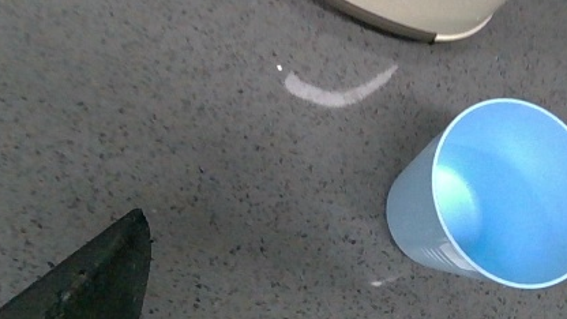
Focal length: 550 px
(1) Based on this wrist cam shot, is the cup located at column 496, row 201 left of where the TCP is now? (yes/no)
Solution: no
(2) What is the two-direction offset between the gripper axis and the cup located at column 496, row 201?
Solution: Go 8.2 cm to the right and 10.3 cm down.
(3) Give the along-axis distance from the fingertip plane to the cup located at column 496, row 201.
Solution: Roughly 15.0 cm ahead of the tips.
